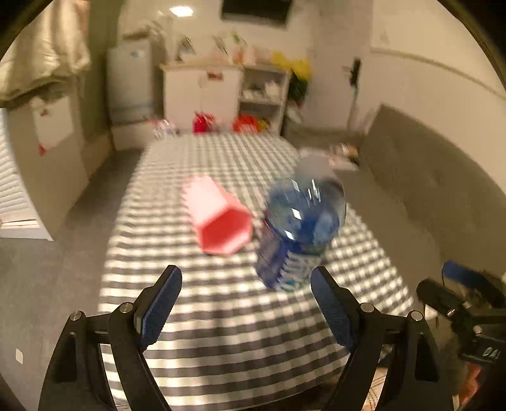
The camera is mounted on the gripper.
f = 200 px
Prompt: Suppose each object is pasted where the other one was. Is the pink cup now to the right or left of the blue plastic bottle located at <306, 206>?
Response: right

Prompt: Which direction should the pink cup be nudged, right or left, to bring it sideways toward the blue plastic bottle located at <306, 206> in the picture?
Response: right

